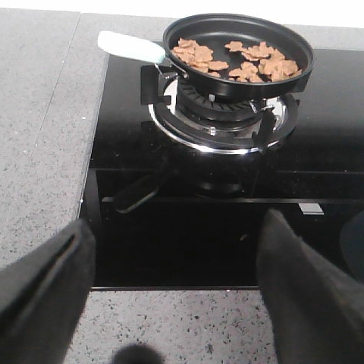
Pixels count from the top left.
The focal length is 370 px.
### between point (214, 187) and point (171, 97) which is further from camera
point (171, 97)

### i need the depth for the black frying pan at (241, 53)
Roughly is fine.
0.42 metres

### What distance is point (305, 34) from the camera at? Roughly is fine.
0.64 metres

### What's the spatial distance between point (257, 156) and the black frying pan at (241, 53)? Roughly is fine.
0.12 metres

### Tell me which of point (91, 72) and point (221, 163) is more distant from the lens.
point (91, 72)

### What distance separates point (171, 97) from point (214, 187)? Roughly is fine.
0.13 metres

